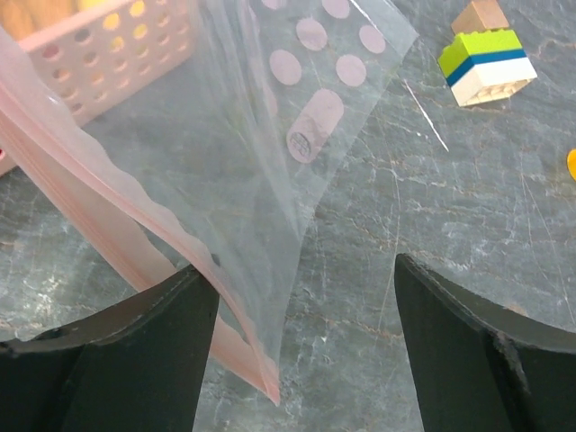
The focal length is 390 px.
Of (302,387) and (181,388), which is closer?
(181,388)

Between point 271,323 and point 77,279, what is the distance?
0.107 m

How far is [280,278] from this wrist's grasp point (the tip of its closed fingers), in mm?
93

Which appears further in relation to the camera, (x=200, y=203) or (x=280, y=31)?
(x=280, y=31)

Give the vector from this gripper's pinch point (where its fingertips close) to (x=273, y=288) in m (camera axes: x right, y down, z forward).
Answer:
(-0.016, 0.026, 0.087)

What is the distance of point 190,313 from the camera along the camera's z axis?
0.116 m

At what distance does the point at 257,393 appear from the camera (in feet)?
0.712

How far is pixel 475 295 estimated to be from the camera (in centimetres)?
9.9

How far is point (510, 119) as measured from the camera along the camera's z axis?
1.103ft

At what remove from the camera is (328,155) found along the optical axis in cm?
27.5

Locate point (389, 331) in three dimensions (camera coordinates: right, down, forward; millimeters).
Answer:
(66, 75, 247)

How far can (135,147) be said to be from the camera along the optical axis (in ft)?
0.791

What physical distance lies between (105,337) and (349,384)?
18.9cm

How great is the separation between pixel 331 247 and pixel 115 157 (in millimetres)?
143

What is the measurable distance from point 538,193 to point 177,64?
0.303m

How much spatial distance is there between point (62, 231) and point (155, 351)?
0.158m

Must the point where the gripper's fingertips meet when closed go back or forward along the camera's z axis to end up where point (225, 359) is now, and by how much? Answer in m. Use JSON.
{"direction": "forward", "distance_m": 0.064}

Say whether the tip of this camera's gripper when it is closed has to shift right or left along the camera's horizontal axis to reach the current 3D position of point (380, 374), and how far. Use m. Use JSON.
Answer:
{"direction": "right", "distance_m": 0.050}

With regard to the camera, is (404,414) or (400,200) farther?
(400,200)

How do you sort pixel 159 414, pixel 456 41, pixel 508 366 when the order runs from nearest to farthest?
pixel 508 366 < pixel 159 414 < pixel 456 41

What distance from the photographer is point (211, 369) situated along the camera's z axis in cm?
21.5

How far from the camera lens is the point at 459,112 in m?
0.322

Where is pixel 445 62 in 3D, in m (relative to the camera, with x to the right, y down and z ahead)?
(0.135, -0.132, 0.327)

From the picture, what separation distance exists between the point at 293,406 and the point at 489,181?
229 mm

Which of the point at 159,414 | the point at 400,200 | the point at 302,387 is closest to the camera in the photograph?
the point at 159,414

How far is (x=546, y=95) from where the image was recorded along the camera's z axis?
359 millimetres

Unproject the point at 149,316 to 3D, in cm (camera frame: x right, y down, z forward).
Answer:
(-3.1, 2.2, 8.9)
